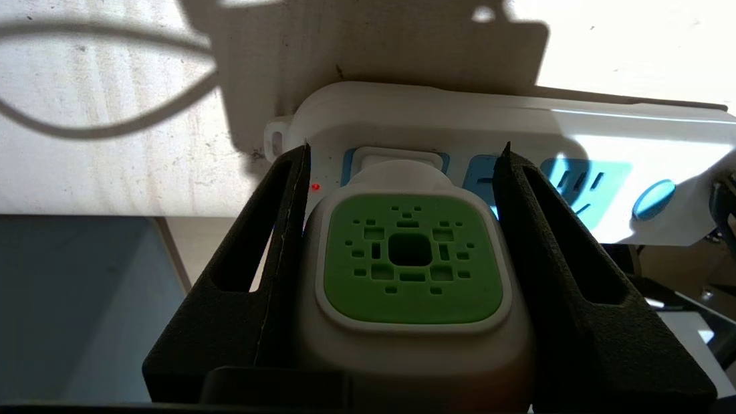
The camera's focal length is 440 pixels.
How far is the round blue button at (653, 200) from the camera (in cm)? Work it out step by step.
True span ≈ 1.8 cm
Edges: (636, 218), (672, 182)
Span in the image = √((672 − 636)² + (218 − 182)²) = 51 px
Depth = focal length × true span / span in the image = 440 × 1.8 / 51 = 15.5 cm
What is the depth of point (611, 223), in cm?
16.3
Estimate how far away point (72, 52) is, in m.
0.155
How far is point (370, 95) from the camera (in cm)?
14.1
